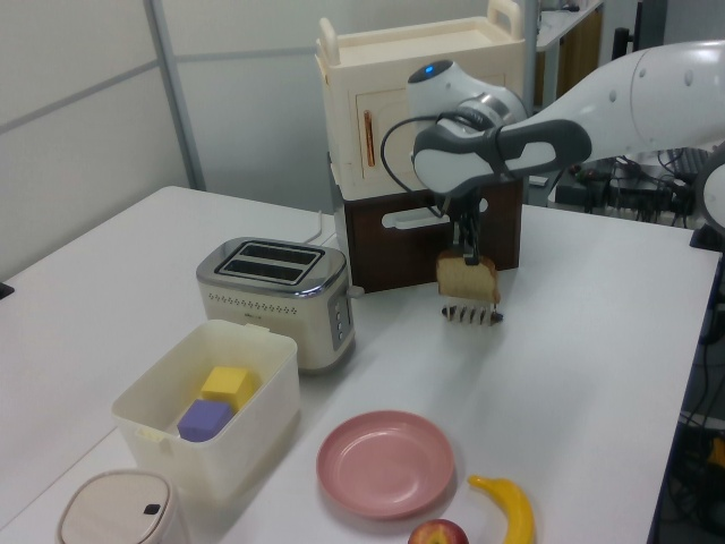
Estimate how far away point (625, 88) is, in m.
0.727
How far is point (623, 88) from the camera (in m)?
0.730
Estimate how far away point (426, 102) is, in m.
0.971
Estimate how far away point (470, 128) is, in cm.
89.7
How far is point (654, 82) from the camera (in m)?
0.700
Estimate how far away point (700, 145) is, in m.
0.716
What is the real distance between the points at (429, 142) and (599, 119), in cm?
22.3
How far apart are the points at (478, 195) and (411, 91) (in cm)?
20.7
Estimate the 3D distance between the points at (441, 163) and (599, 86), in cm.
21.8
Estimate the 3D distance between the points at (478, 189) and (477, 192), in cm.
0.6
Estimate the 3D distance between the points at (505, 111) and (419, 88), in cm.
12.6
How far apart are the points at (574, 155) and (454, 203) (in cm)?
31.8
